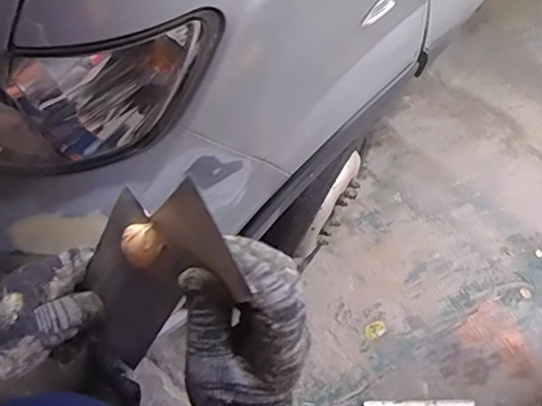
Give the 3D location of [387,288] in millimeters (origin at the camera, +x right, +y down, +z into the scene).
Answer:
(357, 261, 1637)

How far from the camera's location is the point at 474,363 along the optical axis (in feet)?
5.31

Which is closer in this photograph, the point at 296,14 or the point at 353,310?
the point at 296,14

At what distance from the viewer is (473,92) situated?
2.01 metres

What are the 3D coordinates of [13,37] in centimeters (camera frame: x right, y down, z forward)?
(-21.0, -13.5, 43.0)

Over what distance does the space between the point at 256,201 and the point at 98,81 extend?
317mm

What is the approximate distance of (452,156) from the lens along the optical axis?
1.84m

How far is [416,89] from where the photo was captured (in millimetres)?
1989

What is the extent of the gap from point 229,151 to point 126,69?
0.501 feet

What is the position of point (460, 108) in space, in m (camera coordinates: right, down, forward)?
(0.679, -0.341, 1.942)

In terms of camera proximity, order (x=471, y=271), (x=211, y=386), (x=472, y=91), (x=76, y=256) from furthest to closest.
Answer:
(x=472, y=91) > (x=471, y=271) > (x=76, y=256) > (x=211, y=386)

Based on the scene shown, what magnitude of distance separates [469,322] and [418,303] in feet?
0.55

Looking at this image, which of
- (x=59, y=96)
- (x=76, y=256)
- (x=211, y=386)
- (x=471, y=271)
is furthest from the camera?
(x=471, y=271)

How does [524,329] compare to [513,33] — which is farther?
[513,33]

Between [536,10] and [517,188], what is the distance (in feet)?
2.79

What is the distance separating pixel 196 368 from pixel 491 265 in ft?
5.23

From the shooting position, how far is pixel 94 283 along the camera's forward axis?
0.39 meters

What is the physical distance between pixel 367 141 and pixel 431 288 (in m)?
0.55

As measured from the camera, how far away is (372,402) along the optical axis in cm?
151.1

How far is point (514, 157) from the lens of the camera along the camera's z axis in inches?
74.07

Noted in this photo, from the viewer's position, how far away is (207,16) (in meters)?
0.47

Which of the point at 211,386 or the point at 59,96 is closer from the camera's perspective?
the point at 211,386

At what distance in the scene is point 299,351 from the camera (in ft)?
1.01
